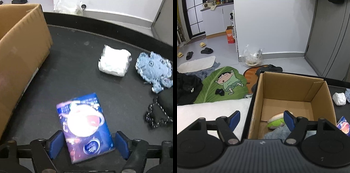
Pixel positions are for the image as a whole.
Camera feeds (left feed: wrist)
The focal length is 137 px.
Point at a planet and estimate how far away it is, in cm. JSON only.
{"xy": [85, 124], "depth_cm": 13.4}
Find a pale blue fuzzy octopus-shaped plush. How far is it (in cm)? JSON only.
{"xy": [155, 69], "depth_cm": 18.3}
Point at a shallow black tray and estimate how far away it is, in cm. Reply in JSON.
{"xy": [122, 35], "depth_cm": 21.6}
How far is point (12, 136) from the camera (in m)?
0.158
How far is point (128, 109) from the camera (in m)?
0.178
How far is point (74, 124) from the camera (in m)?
0.134
